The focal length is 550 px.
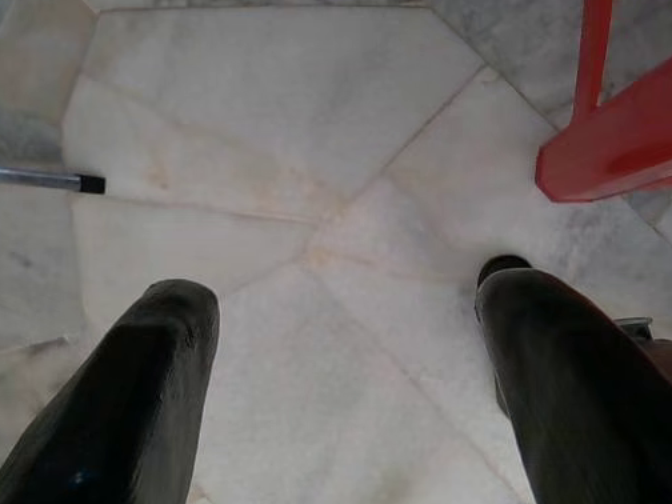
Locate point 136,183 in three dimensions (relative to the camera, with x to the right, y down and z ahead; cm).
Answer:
(-25.5, -8.7, 68.9)

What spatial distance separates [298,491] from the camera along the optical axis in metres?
0.678

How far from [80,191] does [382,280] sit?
395mm

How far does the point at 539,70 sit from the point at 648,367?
2.012 feet

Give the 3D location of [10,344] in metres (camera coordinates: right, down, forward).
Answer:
(-0.457, 0.130, 0.739)

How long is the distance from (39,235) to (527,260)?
2.054 feet

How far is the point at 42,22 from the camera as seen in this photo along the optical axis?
69.8 centimetres

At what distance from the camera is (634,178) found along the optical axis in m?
0.433

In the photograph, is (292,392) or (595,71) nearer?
(595,71)

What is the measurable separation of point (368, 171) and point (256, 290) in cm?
19.9

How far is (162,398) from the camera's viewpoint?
0.216ft

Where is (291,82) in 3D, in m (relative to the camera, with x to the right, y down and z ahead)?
(-0.053, -0.201, 0.651)

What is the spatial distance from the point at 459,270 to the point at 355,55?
0.277 metres

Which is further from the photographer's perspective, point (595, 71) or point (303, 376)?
point (303, 376)

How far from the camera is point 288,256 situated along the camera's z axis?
0.663 meters

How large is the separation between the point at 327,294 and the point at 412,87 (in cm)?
26.1

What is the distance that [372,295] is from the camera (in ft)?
2.132

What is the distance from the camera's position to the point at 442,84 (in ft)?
2.058

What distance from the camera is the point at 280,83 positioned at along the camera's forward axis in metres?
0.653

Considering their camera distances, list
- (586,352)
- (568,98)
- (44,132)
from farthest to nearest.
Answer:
(44,132) → (568,98) → (586,352)

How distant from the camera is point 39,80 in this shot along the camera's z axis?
70.4 cm

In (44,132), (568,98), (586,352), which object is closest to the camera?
(586,352)

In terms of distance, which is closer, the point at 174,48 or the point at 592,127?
the point at 592,127
